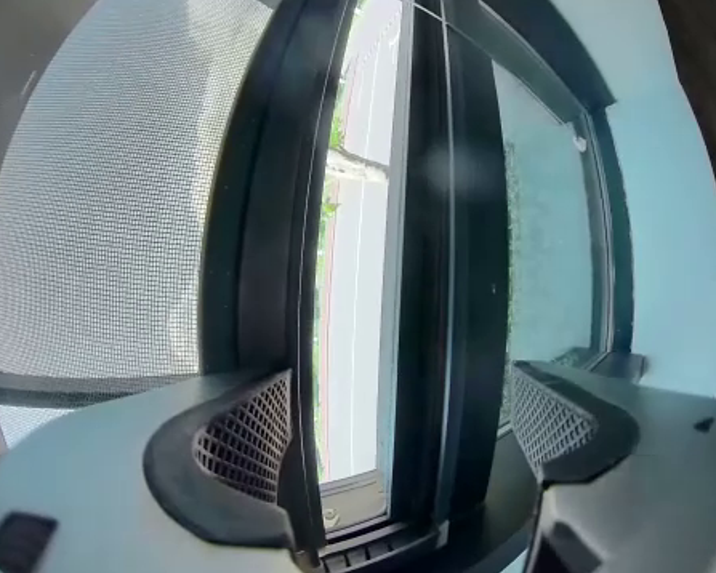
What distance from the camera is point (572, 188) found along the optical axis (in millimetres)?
504

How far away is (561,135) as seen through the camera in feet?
1.625

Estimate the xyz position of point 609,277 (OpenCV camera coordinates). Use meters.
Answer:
(0.759, 0.002, 0.505)

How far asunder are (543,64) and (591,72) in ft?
0.610

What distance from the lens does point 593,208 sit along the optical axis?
524mm

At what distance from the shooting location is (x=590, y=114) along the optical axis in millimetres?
480

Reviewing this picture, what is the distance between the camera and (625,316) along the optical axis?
0.472 meters

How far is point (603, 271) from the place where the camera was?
0.520m

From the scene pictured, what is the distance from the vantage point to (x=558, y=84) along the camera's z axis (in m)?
0.418

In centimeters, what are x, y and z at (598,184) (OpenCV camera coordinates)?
(77.1, -31.1, 50.4)

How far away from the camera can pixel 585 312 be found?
530 mm

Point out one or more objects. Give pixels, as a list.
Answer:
- insect screen (58, 242)
- floor (707, 82)
